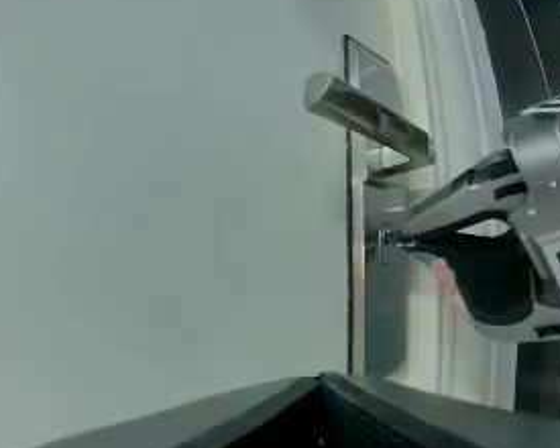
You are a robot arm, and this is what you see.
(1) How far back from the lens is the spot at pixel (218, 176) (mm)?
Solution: ~191 mm
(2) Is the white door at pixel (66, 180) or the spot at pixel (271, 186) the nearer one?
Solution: the white door at pixel (66, 180)
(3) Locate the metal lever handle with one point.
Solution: (365, 115)
